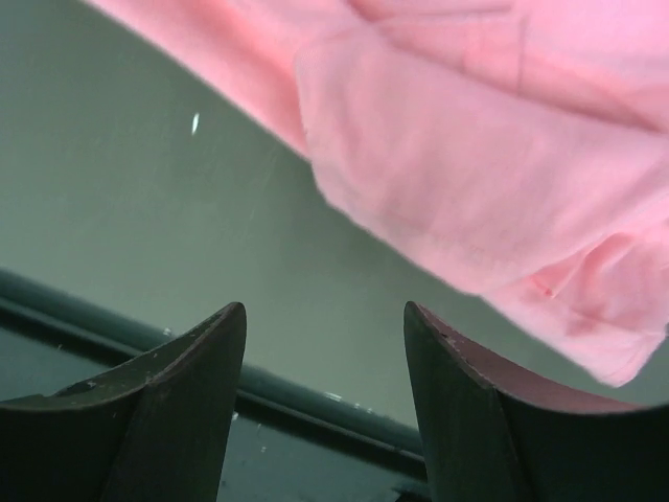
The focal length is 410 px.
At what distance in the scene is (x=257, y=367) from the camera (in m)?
0.242

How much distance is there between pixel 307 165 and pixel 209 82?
54 millimetres

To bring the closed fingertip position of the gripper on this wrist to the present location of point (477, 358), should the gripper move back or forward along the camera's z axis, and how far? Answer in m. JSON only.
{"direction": "back", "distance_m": 0.056}

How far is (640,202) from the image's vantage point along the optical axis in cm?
15.7

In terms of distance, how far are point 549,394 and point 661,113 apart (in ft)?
0.526

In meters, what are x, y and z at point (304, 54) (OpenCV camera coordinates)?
(-0.012, -0.079, 0.161)

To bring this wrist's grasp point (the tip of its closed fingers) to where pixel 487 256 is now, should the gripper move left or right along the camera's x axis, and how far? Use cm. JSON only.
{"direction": "right", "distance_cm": 7.0}

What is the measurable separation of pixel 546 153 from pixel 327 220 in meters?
0.098

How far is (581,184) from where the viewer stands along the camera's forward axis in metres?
0.158

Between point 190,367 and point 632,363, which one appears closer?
point 190,367

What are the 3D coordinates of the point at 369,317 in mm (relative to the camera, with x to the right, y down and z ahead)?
(19, 34, 223)

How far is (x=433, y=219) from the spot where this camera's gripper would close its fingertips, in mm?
67

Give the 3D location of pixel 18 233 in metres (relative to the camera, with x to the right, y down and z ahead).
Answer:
(-0.161, -0.011, 0.206)

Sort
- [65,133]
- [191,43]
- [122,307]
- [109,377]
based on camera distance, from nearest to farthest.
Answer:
[109,377], [191,43], [65,133], [122,307]

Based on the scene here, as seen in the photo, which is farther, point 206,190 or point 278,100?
point 206,190

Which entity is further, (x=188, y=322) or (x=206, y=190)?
(x=188, y=322)

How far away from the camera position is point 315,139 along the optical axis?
0.568 feet

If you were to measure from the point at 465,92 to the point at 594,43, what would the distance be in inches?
2.03

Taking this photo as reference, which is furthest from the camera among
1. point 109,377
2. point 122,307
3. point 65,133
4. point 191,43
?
point 122,307

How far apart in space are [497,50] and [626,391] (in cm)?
21.2

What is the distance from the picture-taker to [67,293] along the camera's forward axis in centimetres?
22.2

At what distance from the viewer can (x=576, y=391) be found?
0.249 feet

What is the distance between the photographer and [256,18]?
0.512ft

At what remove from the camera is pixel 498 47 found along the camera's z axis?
0.525 ft

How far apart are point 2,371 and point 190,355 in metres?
0.225

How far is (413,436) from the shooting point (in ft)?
0.881

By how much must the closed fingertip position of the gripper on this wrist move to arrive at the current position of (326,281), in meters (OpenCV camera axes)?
(0.000, -0.006, 0.065)
